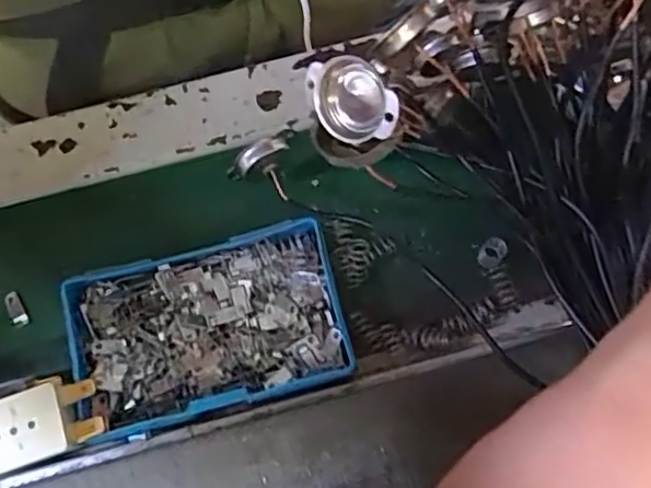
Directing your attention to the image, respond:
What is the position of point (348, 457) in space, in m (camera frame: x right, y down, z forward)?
(0.009, 0.085, 0.257)

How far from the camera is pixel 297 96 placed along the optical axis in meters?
0.33

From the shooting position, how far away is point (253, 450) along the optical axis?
25.9cm

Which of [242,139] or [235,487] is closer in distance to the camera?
[235,487]

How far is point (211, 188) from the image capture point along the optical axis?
32.3cm

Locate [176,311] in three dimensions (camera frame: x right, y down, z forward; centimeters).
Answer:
(-6.6, 3.0, 29.3)

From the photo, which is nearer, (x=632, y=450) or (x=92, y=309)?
(x=632, y=450)

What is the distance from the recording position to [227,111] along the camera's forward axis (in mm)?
323

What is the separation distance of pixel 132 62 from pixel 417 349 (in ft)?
0.66

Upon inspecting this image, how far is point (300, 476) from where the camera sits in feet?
0.84

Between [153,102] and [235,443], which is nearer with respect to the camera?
[235,443]

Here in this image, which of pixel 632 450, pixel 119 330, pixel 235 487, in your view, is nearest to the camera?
pixel 632 450

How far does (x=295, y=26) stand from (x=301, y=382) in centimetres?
18.8

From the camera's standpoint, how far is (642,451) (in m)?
0.14

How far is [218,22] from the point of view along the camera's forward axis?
338 millimetres

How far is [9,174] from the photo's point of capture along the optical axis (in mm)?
322

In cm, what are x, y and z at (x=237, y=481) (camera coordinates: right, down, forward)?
(-3.4, 9.3, 25.7)

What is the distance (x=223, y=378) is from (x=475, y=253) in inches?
5.08

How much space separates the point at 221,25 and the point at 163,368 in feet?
0.57

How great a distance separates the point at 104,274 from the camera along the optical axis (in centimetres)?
28.8

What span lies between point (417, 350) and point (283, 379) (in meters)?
0.06

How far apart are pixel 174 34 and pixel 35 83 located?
0.08 m

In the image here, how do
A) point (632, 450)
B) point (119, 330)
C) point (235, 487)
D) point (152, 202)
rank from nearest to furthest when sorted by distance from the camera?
point (632, 450), point (235, 487), point (119, 330), point (152, 202)
